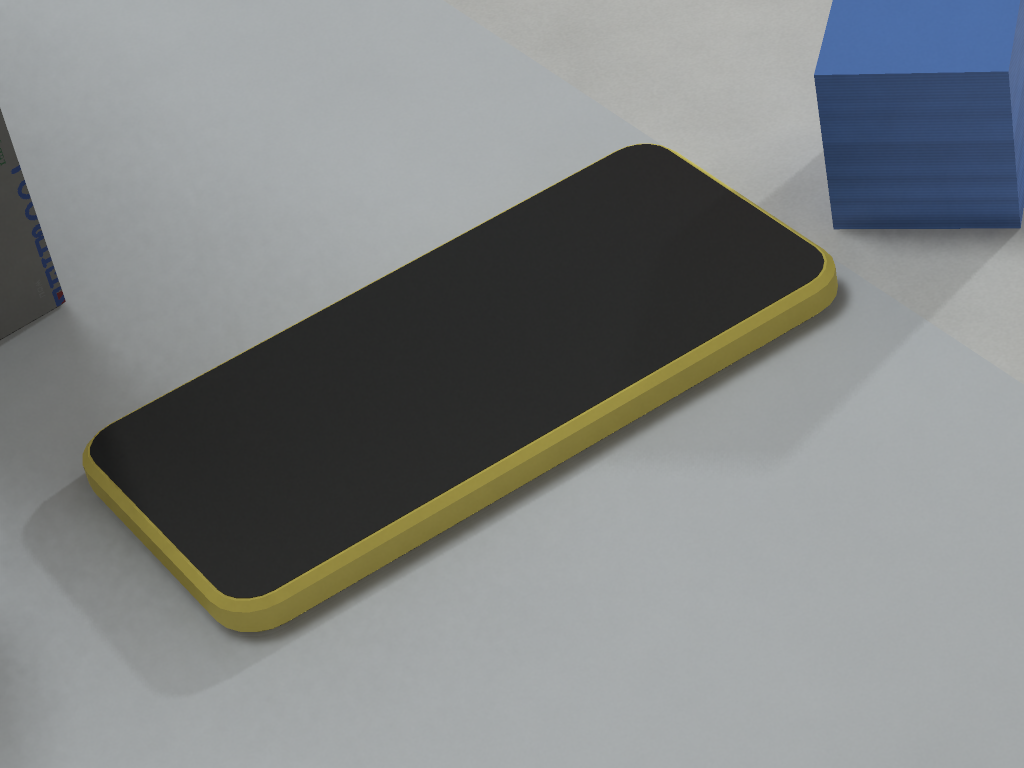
**As seen in the photo, which lies farther from the camera: pixel (624, 738) or pixel (254, 378)?**
Pixel (254, 378).

**Estimate how far pixel (505, 461) lies from the phone at (452, 382) in the physical scene. No need to be exact. Don't use digits.**
Three centimetres.

**i need the depth for the phone at (452, 382)
No need to be exact. Don't use digits.**
Fifty-seven centimetres.

**What's the camera's distance to pixel (505, 461)? No need to be exact. Don't use digits.**
Fifty-four centimetres.

**the camera and pixel (145, 569) less than 30 centimetres apart?**
No.

**If I'm looking through this camera, how far away is pixel (271, 468)? No need to be exact. Don't use digits.**
Fifty-five centimetres.

**what is distance of pixel (70, 494) to the camera
No need to be exact. Don't use digits.**
Fifty-seven centimetres.

**Along the viewing direction, how far away is pixel (34, 270)? No need to be exact. Don't use digits.**
Sixty-one centimetres.

